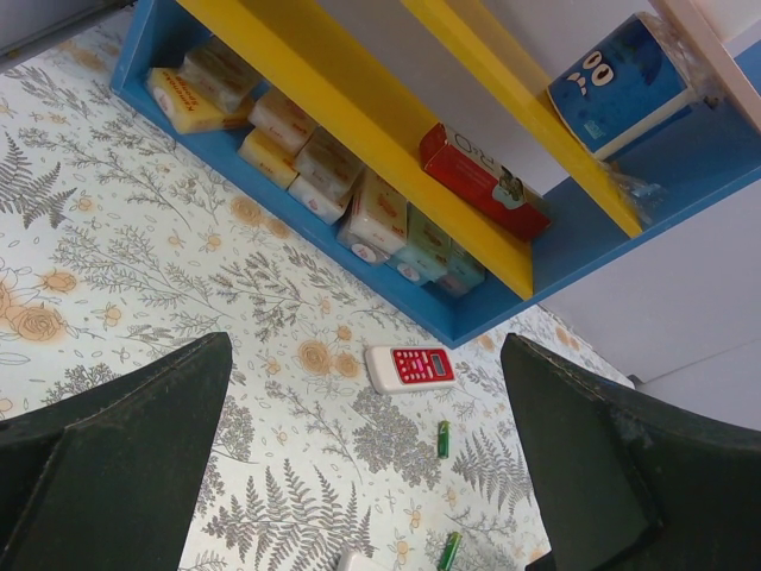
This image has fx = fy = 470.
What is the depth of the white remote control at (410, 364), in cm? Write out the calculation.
Real span: about 5.3 cm
Edge pixels: (410, 347), (410, 391)
Apparent span = 391 - 347 = 44 px
Distance from the camera = focal length * real span / apparent span = 470 * 5.3 / 44 = 56.6 cm
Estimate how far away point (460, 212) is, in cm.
53.0
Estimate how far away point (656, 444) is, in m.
0.07
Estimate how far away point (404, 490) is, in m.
0.47
